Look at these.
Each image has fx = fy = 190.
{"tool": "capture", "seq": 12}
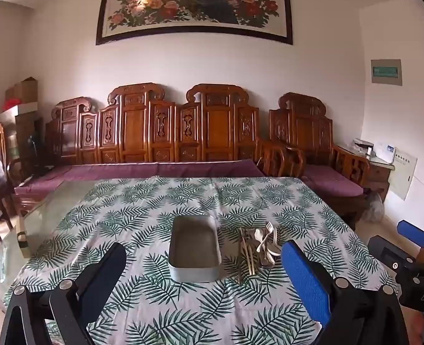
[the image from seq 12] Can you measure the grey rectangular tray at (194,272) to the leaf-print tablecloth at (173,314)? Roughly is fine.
0.1 m
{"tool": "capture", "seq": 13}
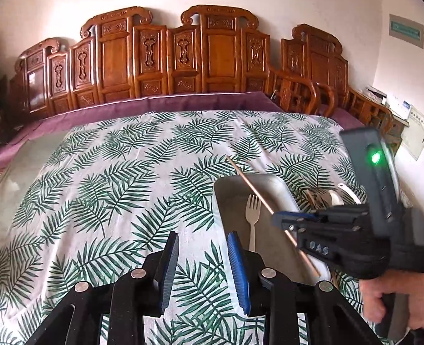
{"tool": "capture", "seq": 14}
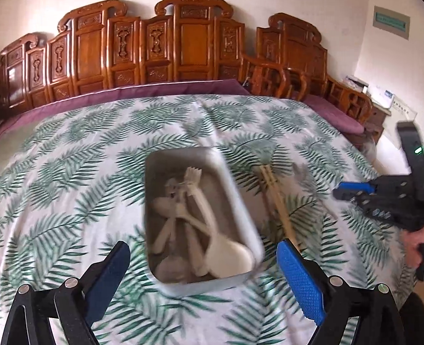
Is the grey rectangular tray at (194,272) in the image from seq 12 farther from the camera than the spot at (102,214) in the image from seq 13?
yes
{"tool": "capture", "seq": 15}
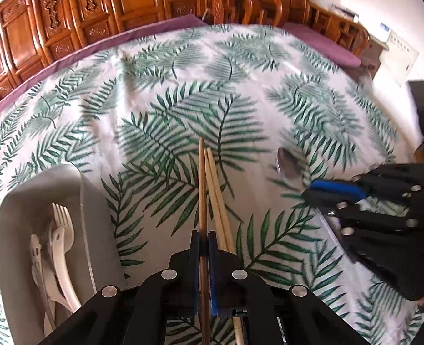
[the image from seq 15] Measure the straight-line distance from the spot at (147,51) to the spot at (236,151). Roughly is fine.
0.3 m
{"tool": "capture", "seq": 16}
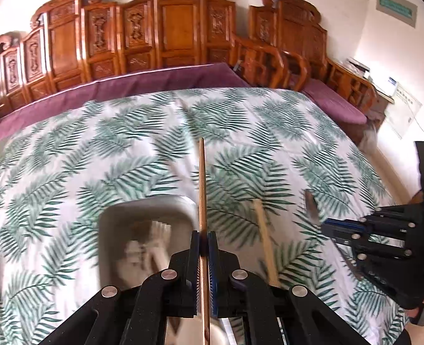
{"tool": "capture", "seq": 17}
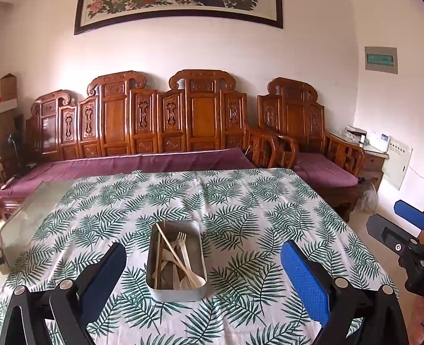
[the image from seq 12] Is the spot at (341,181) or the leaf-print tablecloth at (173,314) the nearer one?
the leaf-print tablecloth at (173,314)
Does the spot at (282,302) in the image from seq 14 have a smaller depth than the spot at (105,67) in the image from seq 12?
yes
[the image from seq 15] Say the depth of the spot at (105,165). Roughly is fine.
0.2 m
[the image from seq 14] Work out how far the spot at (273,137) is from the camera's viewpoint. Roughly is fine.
0.5 m
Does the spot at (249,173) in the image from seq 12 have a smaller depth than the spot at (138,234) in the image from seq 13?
no
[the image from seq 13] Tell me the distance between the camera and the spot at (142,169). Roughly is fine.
0.4 m
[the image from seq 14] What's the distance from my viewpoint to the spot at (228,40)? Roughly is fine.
1.1 m
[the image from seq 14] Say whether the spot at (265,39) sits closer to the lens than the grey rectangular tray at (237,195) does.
no
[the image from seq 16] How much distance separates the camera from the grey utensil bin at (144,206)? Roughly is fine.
0.2 m
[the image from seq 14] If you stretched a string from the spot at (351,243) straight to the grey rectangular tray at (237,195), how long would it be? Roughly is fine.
0.2 m
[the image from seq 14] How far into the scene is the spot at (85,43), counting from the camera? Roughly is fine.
0.9 m
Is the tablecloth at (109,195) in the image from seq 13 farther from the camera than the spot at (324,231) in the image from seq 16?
yes
